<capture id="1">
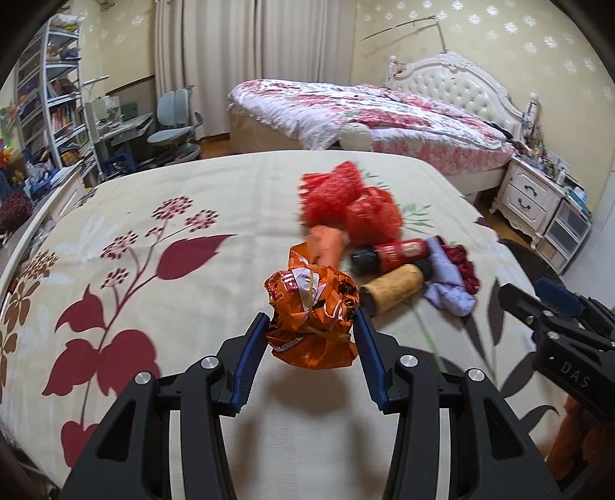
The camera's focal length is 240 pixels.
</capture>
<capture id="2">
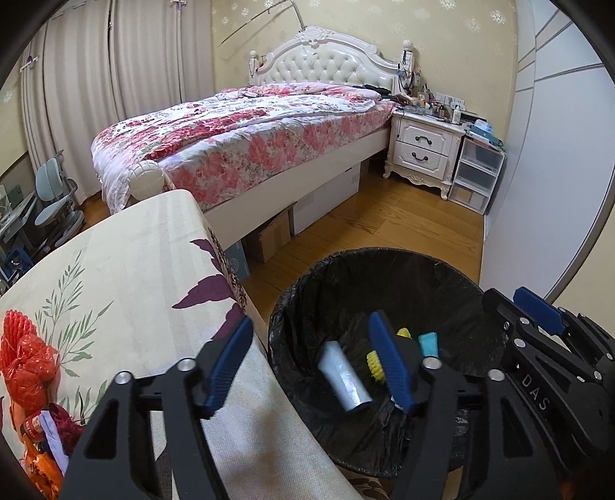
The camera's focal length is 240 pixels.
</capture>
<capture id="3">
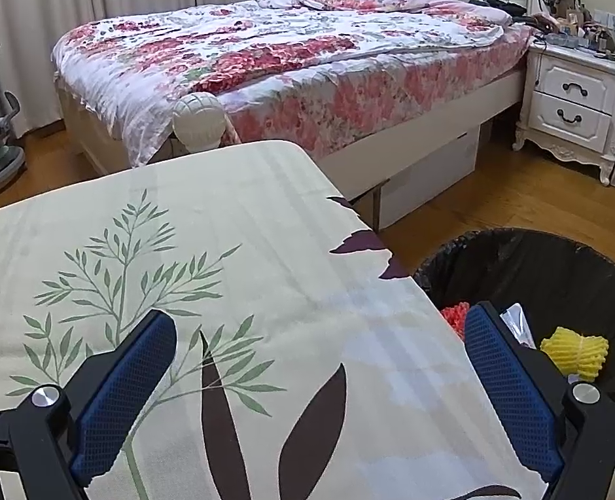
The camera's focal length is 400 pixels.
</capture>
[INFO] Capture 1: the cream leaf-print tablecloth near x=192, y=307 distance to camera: 16.2 cm.
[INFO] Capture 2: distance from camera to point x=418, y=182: 155.9 cm.
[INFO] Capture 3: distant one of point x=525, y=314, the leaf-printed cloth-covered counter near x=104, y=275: Point x=525, y=314.
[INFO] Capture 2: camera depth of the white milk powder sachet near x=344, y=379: 25.5 cm.
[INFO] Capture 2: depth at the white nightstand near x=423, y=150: 138.1 cm.
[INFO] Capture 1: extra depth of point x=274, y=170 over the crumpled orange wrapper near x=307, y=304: 22.9 cm.
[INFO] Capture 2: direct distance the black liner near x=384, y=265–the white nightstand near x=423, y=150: 149.7 cm.
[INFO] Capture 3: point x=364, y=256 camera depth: 30.2 cm.
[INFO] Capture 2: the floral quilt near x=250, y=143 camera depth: 64.6 cm.
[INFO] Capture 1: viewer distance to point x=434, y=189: 32.7 cm.
